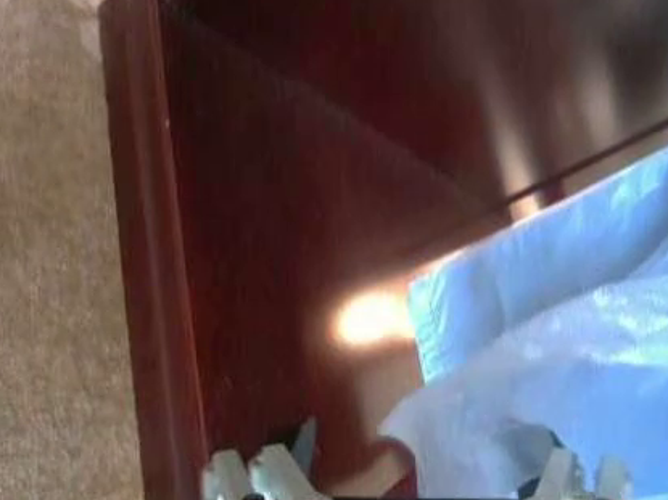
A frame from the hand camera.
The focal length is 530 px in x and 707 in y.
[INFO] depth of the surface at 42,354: 15.5 inches.
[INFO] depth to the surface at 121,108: 18.8 inches.
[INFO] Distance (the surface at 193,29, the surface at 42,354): 9.4 inches.
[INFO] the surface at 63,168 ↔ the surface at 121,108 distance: 2.5 inches.
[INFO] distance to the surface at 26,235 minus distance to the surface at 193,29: -3.1 inches.
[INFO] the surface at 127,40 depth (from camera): 19.0 inches.
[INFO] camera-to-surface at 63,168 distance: 17.6 inches.
